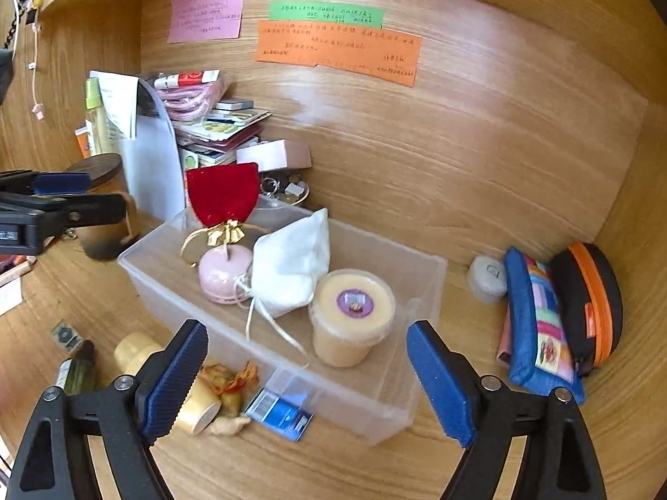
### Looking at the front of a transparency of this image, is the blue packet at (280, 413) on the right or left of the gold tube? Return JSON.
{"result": "right"}

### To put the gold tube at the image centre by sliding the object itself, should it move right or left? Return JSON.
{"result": "right"}

